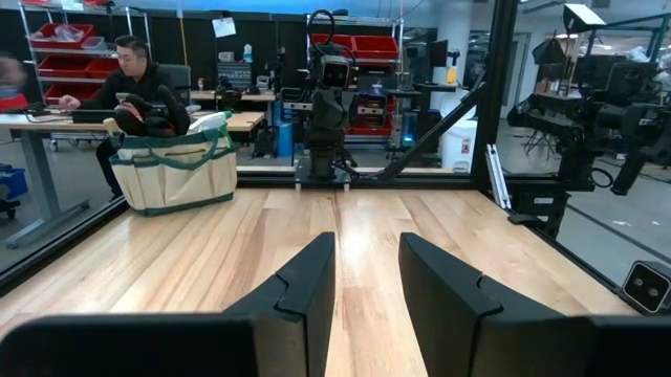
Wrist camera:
farthest of point <234, 281> and point <640, 224> = Point <640, 224>.
nearer of point <431, 20> and point <439, 73> = Point <439, 73>.
point <251, 40> camera distance = 4.75 m.
